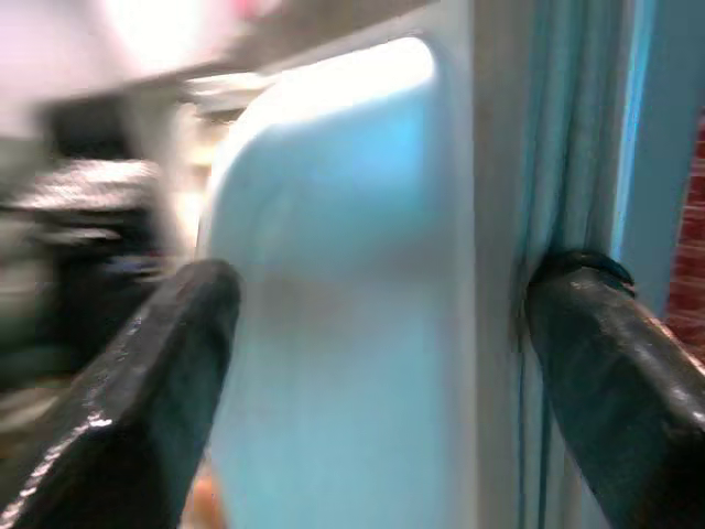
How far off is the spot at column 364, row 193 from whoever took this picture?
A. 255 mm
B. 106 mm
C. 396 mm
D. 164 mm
B
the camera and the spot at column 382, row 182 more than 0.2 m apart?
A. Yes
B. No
B
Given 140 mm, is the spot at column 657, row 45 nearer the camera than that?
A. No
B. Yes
B
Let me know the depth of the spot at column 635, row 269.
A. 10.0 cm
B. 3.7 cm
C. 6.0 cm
A
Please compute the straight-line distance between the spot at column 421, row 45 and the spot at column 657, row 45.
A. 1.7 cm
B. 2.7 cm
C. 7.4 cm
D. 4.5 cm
D
